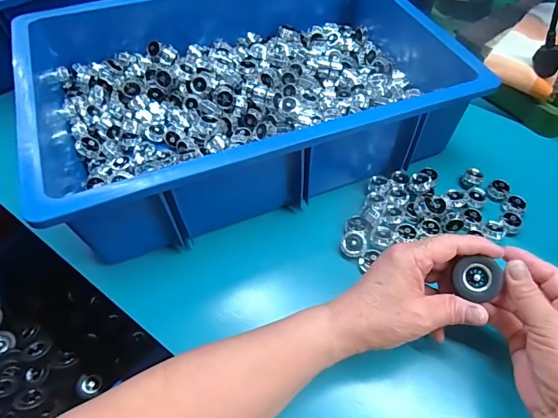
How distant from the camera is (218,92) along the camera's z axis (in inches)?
19.10

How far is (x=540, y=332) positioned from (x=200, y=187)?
0.928ft

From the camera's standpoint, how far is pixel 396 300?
0.29 meters

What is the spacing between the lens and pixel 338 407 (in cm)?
32.0

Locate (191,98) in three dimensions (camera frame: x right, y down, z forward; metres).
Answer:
(-0.105, -0.135, 0.498)

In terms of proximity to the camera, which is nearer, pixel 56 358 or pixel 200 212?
pixel 200 212

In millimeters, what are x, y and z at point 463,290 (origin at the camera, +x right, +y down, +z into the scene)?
(144, 64, 298)

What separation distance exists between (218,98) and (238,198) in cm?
15.4

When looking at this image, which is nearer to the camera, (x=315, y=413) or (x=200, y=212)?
(x=315, y=413)

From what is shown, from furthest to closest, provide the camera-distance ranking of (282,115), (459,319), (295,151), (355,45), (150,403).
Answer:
(355,45), (282,115), (295,151), (459,319), (150,403)

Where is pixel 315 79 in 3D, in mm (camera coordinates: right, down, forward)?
(49, -170, 521)

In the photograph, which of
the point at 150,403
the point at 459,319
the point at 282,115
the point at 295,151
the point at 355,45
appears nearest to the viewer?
the point at 150,403

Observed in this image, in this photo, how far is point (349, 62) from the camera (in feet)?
1.72

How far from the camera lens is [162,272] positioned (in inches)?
17.96

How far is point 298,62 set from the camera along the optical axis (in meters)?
0.54

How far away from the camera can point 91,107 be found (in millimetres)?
480

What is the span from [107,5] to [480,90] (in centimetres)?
46.5

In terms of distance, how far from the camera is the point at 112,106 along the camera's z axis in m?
0.49

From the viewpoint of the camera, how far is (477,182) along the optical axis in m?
0.44

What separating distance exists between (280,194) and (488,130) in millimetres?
395

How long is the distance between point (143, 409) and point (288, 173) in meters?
0.22

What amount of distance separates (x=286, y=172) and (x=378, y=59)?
0.27 meters

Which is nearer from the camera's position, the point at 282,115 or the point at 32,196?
the point at 32,196
